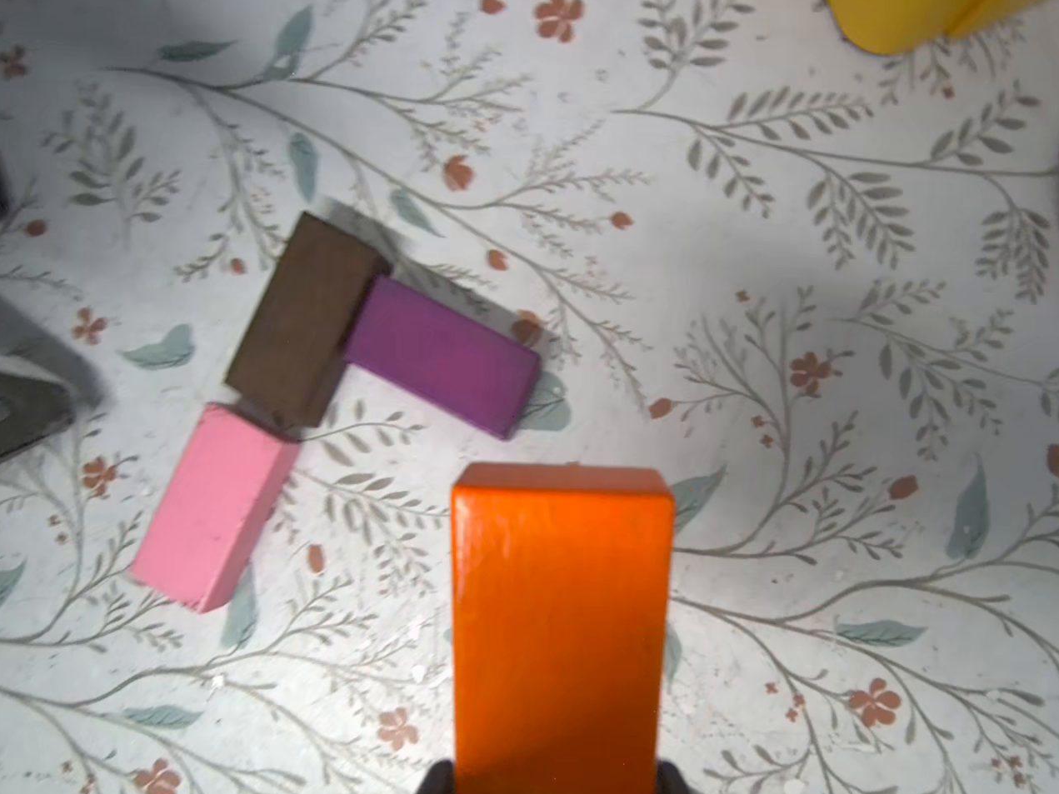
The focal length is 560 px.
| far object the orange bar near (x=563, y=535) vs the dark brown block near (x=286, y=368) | The dark brown block. |
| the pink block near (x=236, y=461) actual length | 6.0 cm. |
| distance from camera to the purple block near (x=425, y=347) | 18.1 cm. |
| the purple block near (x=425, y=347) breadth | 2.8 cm. |
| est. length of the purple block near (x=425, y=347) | 6.0 cm. |
